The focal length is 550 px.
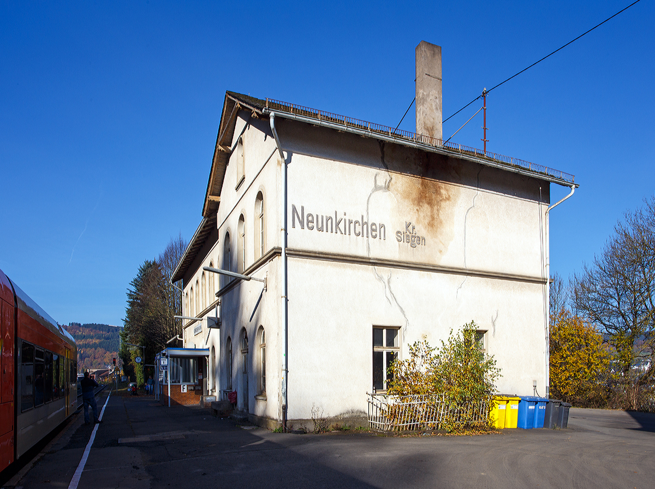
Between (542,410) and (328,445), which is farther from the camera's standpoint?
(542,410)

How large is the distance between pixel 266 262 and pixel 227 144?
766 centimetres

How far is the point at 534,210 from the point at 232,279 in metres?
10.9

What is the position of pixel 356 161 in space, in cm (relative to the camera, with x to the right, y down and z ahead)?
(82, -233, 1547)

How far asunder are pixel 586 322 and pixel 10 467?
2295cm

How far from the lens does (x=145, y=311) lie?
5269 cm

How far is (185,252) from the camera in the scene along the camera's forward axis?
31.6 metres

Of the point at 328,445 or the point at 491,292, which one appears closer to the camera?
the point at 328,445

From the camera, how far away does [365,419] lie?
1430 centimetres

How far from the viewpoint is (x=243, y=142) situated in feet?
61.0

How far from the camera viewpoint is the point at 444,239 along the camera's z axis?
17.0 metres

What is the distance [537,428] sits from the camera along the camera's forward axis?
15.4 metres

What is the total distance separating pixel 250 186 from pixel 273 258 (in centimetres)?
398

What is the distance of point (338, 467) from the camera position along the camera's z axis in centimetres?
896

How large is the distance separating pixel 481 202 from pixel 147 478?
1319cm

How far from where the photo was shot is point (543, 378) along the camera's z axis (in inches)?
728

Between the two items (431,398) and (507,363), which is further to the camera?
(507,363)

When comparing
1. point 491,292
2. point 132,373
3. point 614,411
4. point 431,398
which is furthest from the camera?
point 132,373

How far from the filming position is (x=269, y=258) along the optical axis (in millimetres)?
14477

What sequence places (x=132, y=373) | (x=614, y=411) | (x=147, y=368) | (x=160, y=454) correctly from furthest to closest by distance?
1. (x=132, y=373)
2. (x=147, y=368)
3. (x=614, y=411)
4. (x=160, y=454)

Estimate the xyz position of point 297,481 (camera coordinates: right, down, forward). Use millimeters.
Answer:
(-446, 3495, 8086)

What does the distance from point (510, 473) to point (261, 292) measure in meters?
8.51

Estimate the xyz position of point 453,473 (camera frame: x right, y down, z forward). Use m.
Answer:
(1.97, 3.59, 8.57)
